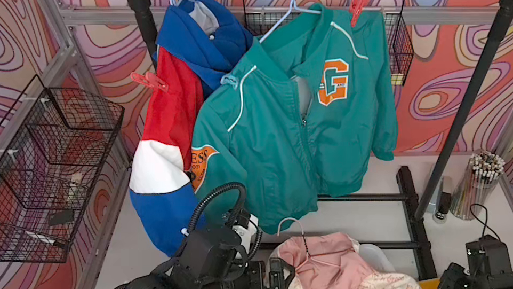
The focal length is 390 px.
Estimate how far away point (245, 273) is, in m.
0.606
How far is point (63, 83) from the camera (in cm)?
88.6
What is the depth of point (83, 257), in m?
1.029
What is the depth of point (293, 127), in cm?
74.6
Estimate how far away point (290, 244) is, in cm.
80.5
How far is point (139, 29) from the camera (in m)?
0.621
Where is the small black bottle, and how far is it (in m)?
(445, 203), 1.051 m
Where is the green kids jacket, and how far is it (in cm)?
(303, 115), 73.6 cm
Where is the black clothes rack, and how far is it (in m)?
(421, 208), 0.999 m
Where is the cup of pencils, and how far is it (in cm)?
(484, 169), 94.6 cm
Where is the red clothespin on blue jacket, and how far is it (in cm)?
(156, 82), 54.6 cm
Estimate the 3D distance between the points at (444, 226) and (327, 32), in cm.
65.3
